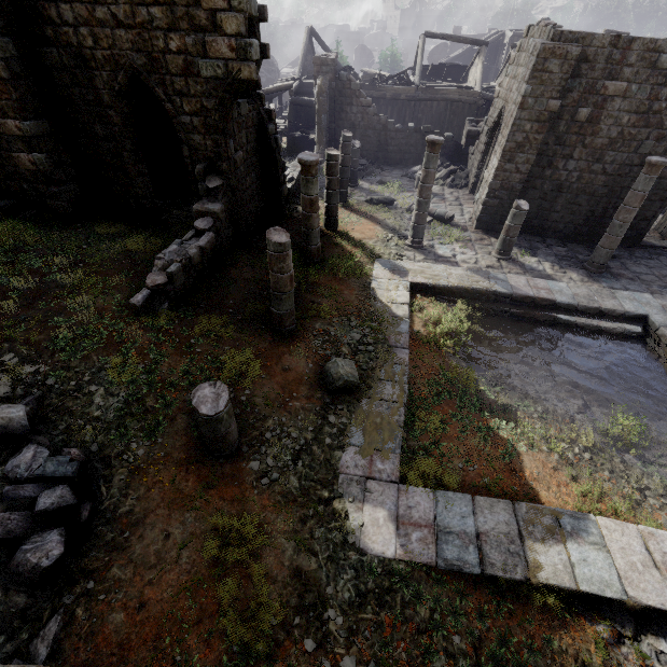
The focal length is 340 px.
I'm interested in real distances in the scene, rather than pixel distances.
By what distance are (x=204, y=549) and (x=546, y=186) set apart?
1701 centimetres

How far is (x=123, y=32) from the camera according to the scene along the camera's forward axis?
8303 mm

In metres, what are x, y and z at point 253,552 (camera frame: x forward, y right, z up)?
(5.27, -1.23, -3.36)

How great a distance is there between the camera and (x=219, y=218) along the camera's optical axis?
9740 millimetres

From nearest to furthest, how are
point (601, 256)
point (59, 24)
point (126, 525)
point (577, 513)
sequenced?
1. point (126, 525)
2. point (577, 513)
3. point (59, 24)
4. point (601, 256)

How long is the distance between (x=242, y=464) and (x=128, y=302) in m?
4.77

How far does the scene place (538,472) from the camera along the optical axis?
6950 mm

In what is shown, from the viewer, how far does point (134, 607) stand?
453 centimetres

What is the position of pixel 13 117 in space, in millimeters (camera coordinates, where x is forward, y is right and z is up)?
(9110, -8340, 5616)

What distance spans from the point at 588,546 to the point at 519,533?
1.04m

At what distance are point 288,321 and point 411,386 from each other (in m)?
3.41

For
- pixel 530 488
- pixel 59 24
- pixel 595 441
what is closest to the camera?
pixel 530 488

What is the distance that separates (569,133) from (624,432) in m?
11.4

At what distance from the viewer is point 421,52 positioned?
27.0m

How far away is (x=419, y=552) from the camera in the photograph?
18.1 feet

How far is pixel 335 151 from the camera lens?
1247cm

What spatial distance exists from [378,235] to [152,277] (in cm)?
929

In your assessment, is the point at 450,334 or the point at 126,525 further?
the point at 450,334

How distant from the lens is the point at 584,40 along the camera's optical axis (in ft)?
37.4

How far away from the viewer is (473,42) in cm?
2710

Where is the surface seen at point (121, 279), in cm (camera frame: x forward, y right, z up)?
(856, -523, 133)

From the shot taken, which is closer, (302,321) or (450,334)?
(302,321)

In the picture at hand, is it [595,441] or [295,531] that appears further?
[595,441]
